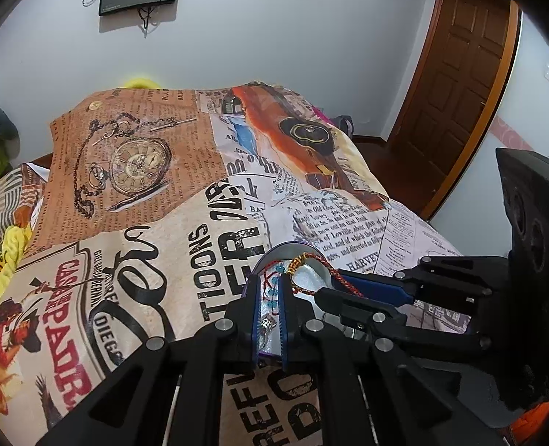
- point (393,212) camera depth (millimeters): 288
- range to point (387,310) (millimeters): 106
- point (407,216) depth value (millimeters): 289
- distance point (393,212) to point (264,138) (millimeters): 334
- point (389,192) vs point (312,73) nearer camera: point (312,73)
